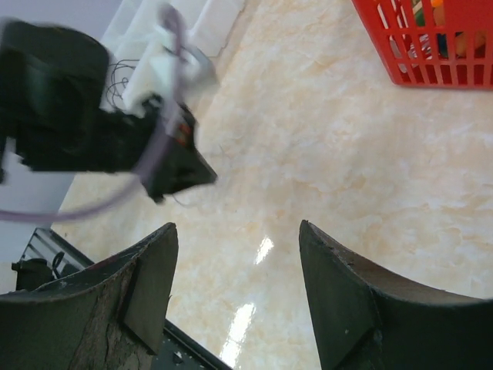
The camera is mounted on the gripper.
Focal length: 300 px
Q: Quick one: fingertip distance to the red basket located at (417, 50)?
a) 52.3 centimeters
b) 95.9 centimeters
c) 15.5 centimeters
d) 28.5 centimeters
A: d
